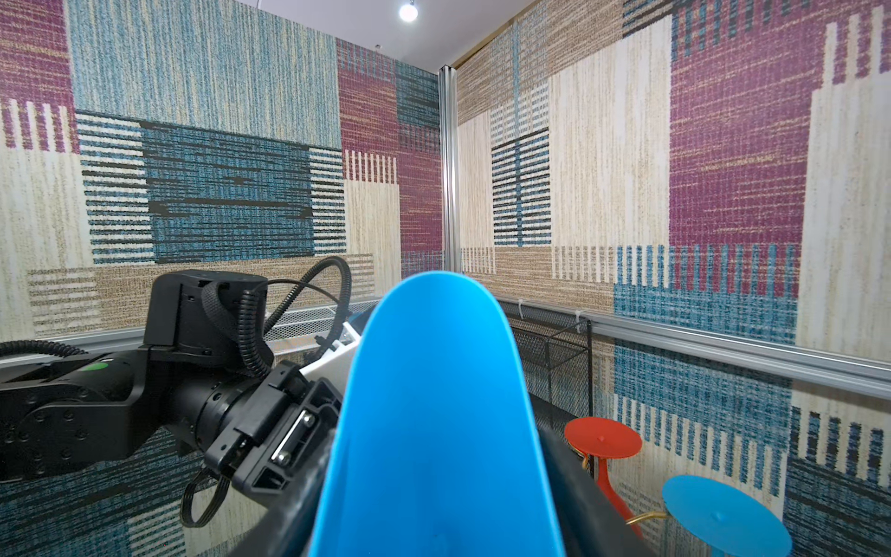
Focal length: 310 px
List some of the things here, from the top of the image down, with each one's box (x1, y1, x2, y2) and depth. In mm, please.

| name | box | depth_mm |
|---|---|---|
| red round stool | [564, 417, 642, 520] | 341 |
| blue round stool | [662, 476, 792, 557] | 237 |

